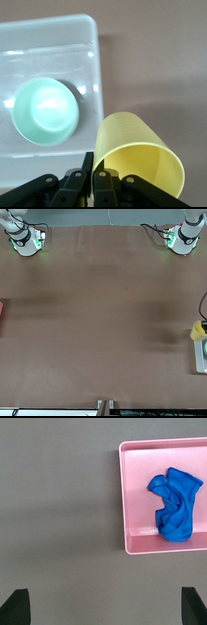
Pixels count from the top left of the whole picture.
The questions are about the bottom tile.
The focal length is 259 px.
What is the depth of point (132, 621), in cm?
68.8
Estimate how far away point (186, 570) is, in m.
0.67
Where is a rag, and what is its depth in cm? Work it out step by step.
Location: (175, 504)
Edge pixels: (164, 537), (178, 470)
Apparent size = sqrt((178 - 164)**2 + (537 - 470)**2) = 68 px
Actual size ~ 16.2 cm
Depth = focal length * actual size / apparent size = 259 * 16.2 / 68 = 61.7 cm
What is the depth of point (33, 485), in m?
0.63
